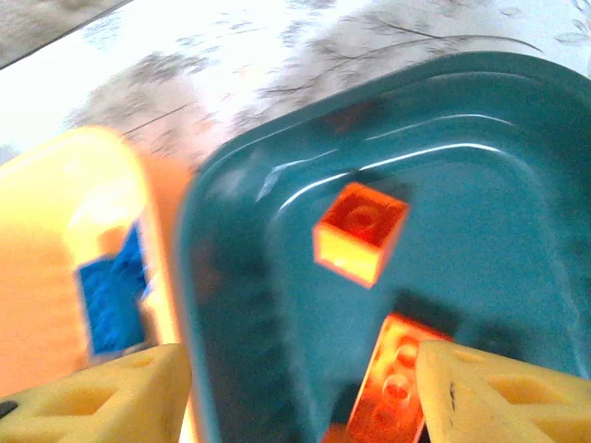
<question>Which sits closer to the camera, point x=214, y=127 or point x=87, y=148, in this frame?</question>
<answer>point x=87, y=148</answer>
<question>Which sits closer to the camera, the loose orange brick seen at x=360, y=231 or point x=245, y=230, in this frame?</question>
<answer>loose orange brick seen at x=360, y=231</answer>
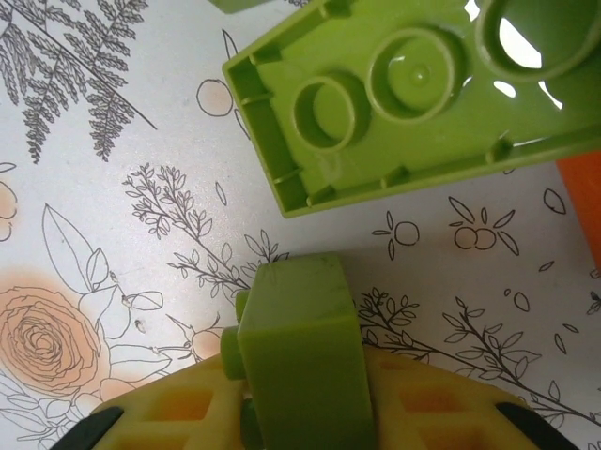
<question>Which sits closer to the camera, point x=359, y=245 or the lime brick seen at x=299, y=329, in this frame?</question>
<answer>lime brick seen at x=299, y=329</answer>
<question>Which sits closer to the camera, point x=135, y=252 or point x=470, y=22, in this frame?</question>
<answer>point x=470, y=22</answer>
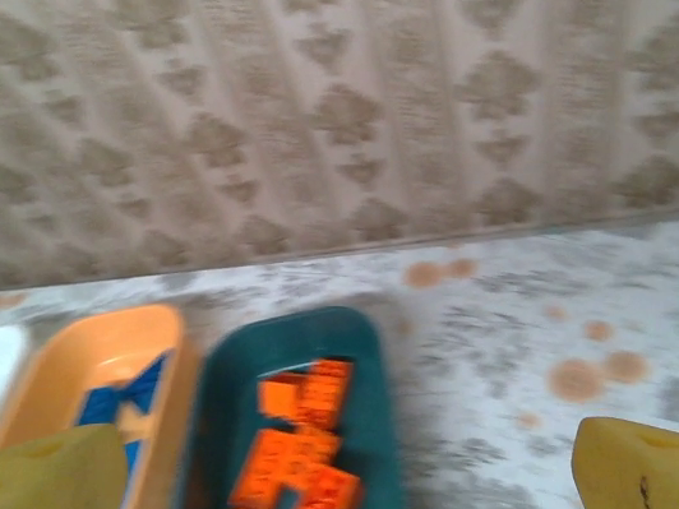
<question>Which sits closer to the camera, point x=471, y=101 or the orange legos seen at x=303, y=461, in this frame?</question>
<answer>orange legos seen at x=303, y=461</answer>
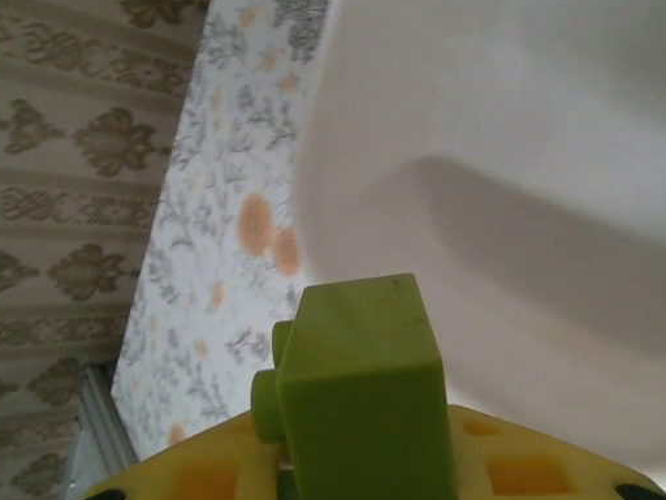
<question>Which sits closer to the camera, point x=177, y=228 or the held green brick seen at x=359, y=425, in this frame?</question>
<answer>held green brick seen at x=359, y=425</answer>
